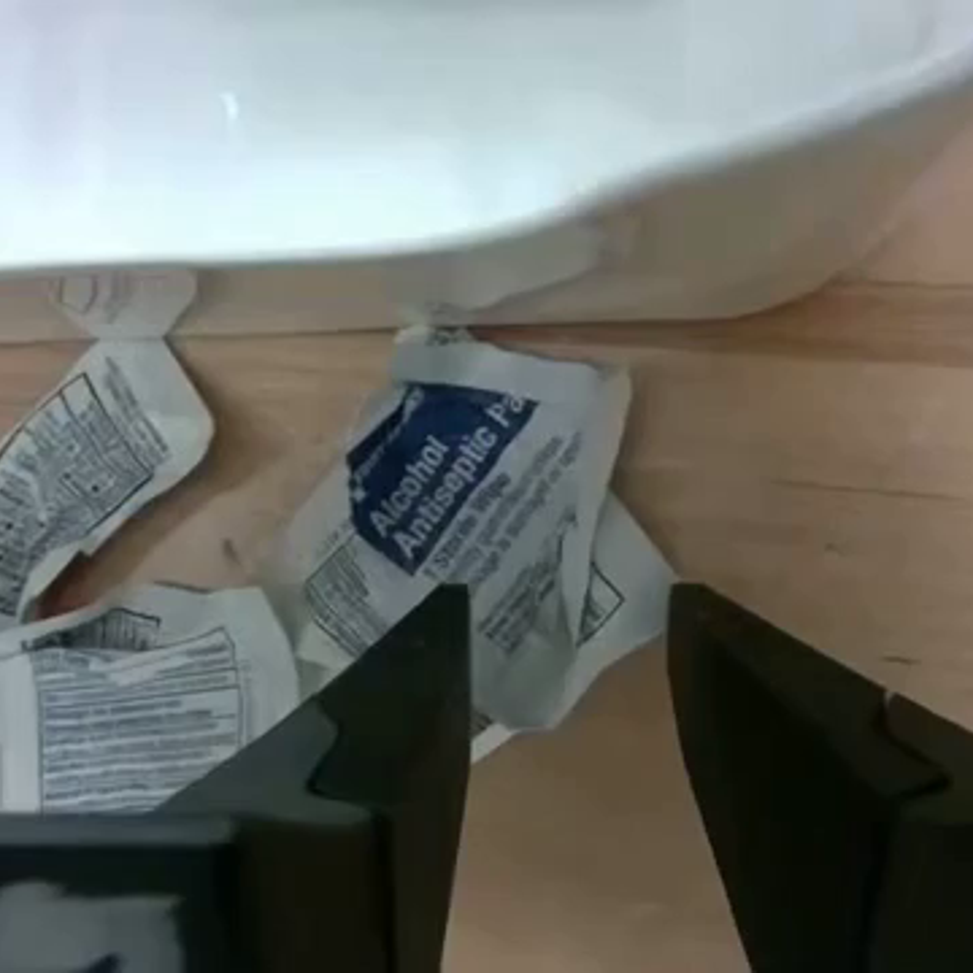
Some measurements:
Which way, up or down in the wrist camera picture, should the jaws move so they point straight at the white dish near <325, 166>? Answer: Up.
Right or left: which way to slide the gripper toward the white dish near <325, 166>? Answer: Left.
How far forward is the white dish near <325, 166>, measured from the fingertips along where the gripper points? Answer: Approx. 4 cm.
